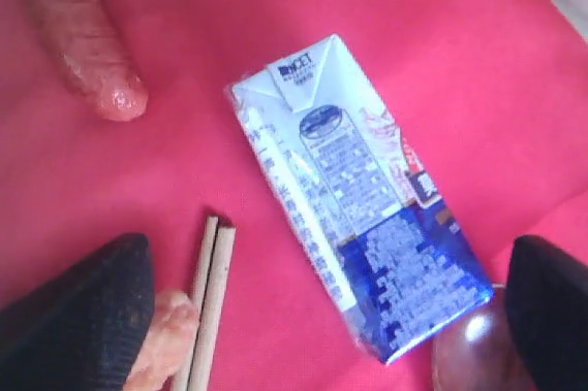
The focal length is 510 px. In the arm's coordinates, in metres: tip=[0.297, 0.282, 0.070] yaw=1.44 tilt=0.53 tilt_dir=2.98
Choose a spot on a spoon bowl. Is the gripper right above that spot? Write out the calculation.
Spoon bowl: at (481, 360)
Spot straight below the gripper: (328, 259)
Error right in the image ≈ 0.060 m
Error up in the image ≈ -0.039 m
Image right, in the arm's axes = (cos(yaw), sin(yaw)) = (cos(1.44), sin(1.44)) = (0.130, 0.991)
Image up, in the arm's axes = (-sin(yaw), cos(yaw)) = (-0.991, 0.130)
Move = error right × image right + error up × image up = 0.060 × (0.130, 0.991) + (-0.039) × (-0.991, 0.130) = (0.046, 0.054) m
Target = tip + move = (0.297, 0.282) + (0.046, 0.054) = (0.343, 0.336) m
Distance to move = √(0.046² + 0.054²) = 0.071 m
Lined up (within 0.02 m)? 0.071 ≥ 0.02, so no
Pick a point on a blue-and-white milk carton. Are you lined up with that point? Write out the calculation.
Blue-and-white milk carton: at (351, 192)
Spot straight below the gripper: (328, 259)
Error right in the image ≈ 0.007 m
Error up in the image ≈ 0.021 m
Image right, in the arm's axes = (cos(yaw), sin(yaw)) = (cos(1.44), sin(1.44)) = (0.130, 0.991)
Image up, in the arm's axes = (-sin(yaw), cos(yaw)) = (-0.991, 0.130)
Move = error right × image right + error up × image up = 0.007 × (0.130, 0.991) + 0.021 × (-0.991, 0.130) = (-0.020, 0.010) m
Target = tip + move = (0.297, 0.282) + (-0.020, 0.010) = (0.277, 0.292) m
Distance to move = √((-0.020)² + 0.010²) = 0.022 m
Lined up (within 0.02 m)? 0.022 ≥ 0.02, so no
